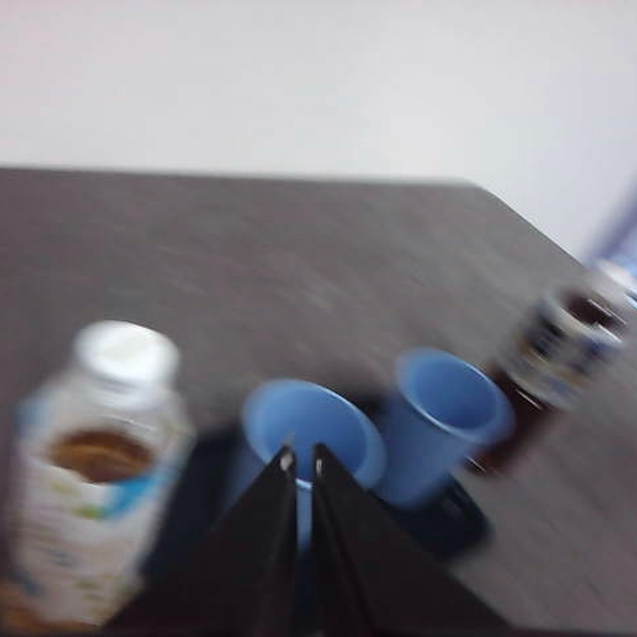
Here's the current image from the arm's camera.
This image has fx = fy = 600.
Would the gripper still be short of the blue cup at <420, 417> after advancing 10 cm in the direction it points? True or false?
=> true
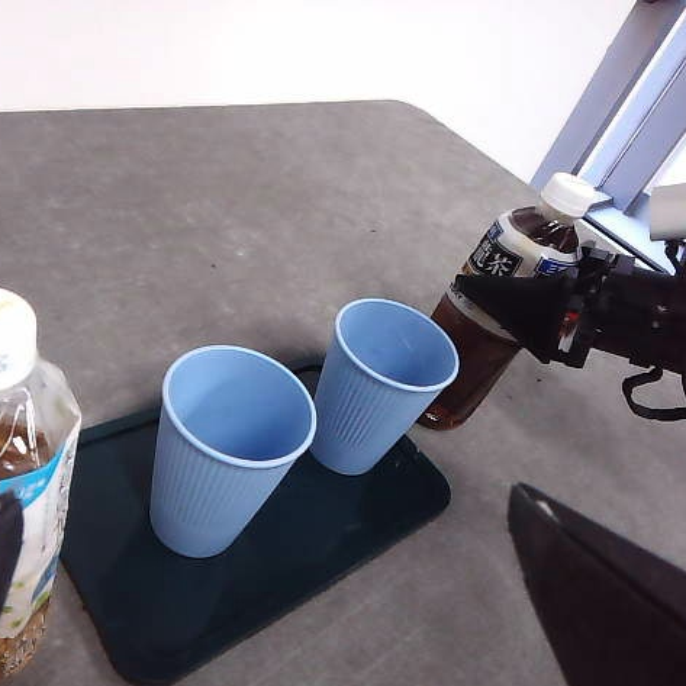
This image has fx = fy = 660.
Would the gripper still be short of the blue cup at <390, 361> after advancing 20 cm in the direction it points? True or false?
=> true
